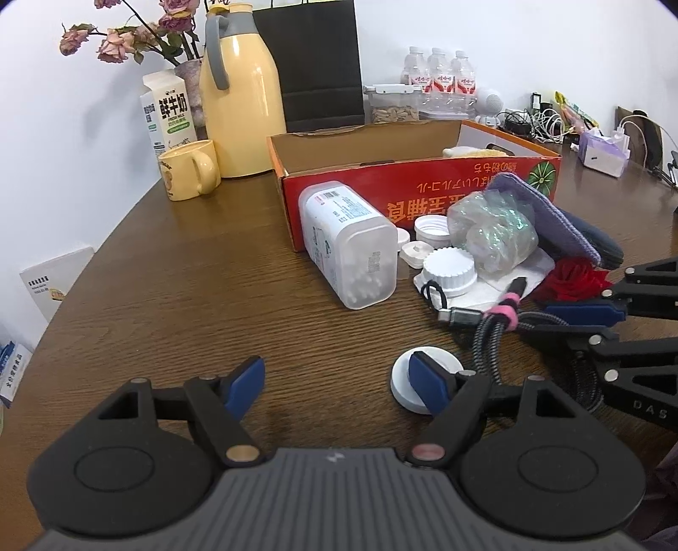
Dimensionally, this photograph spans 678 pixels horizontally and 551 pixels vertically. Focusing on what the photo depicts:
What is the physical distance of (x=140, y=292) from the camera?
0.864 ft

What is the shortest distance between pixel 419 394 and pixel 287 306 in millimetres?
128

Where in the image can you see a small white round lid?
(401,383)

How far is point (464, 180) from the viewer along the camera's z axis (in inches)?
10.93

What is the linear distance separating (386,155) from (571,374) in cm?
42.3

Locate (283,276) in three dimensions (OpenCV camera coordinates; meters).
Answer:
(-0.044, -0.005, 0.259)

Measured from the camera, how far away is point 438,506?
0.141 ft

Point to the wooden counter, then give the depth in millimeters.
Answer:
[190,296], 250 millimeters

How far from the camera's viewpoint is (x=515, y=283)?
0.621 feet

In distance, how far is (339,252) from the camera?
0.19 meters

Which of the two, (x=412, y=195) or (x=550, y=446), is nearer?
(x=550, y=446)

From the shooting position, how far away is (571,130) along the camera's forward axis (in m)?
0.66

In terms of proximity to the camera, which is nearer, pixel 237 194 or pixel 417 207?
pixel 417 207

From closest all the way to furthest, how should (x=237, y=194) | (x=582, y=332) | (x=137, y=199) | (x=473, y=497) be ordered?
(x=473, y=497)
(x=582, y=332)
(x=237, y=194)
(x=137, y=199)

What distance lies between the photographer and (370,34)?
57.9 cm

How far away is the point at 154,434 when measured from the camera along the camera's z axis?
0.06 m

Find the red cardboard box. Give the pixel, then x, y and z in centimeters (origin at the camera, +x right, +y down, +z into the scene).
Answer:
(423, 198), at (8.1, -7.9, 28.0)

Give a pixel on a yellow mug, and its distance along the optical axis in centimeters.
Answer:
[190,173], 42.8 centimeters

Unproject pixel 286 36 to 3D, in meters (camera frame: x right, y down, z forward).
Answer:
(-0.102, -0.492, 0.485)

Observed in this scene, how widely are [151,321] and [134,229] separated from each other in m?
0.24

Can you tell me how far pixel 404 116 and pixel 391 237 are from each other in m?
0.52
